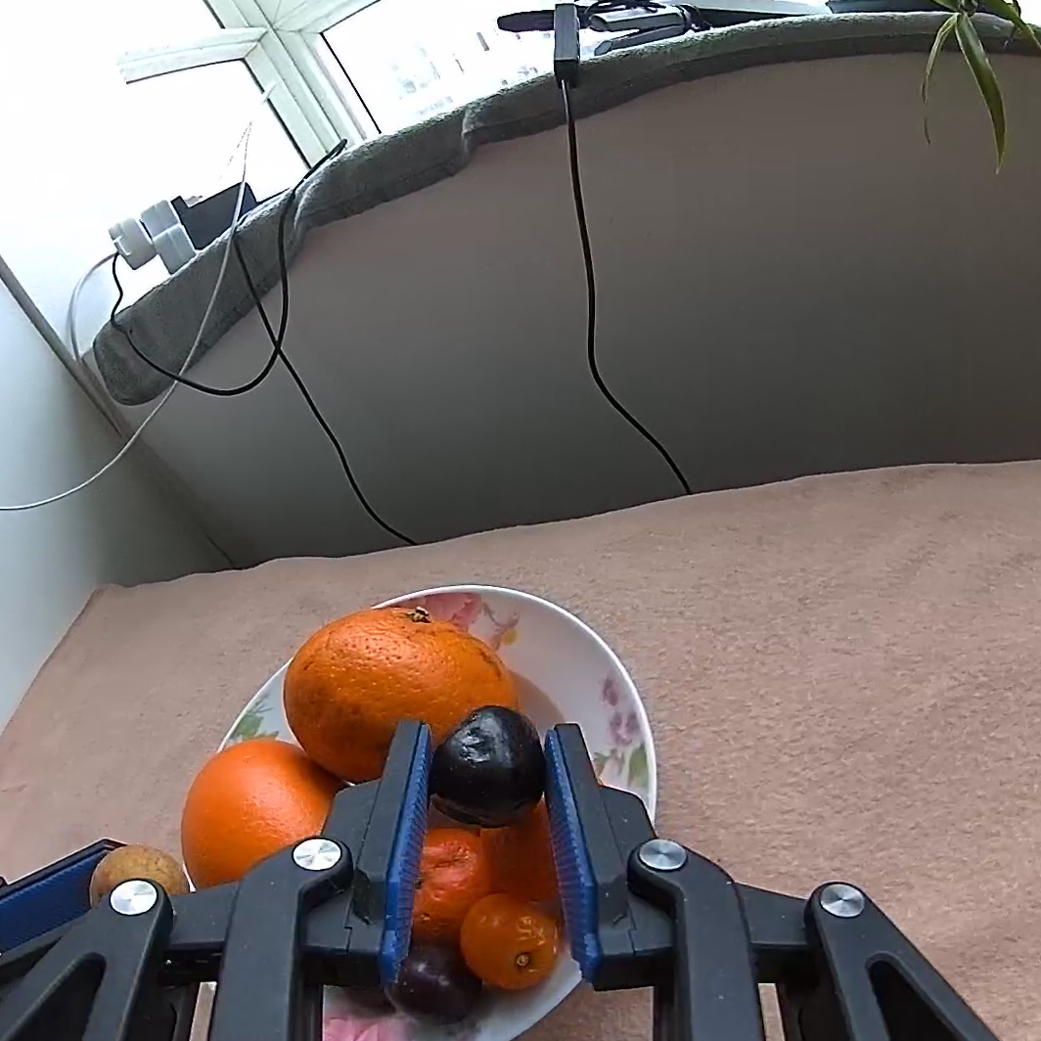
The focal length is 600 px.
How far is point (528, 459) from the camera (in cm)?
42.9
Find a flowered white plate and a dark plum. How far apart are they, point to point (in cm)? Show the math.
Flowered white plate: pixel (624, 714), depth ≈ 16.8 cm
Dark plum: pixel (487, 763), depth ≈ 11.0 cm
Difference across the image ≈ 4.0 cm
Depth difference = 16.8 − 11.0 = 5.8 cm
Straight-line distance = √(difference across the image² + depth difference²) = √(4.0² + 5.8²) = 7.0 cm
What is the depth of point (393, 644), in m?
0.167
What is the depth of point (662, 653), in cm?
21.1
